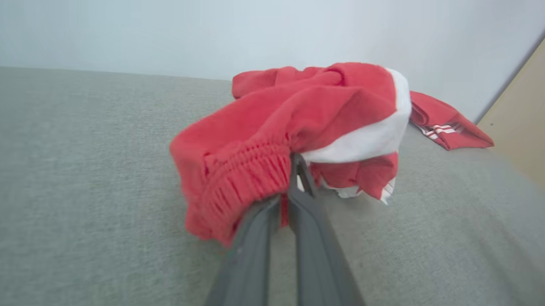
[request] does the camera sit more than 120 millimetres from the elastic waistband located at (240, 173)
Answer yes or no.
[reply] no
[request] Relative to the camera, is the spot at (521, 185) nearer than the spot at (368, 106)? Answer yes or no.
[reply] no
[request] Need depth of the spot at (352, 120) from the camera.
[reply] 127 millimetres
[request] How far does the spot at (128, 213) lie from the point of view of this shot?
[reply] 156 millimetres
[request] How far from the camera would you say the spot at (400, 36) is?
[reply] 675 millimetres
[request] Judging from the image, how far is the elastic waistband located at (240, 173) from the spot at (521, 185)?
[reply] 519 millimetres
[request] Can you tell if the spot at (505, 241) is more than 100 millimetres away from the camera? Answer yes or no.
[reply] yes
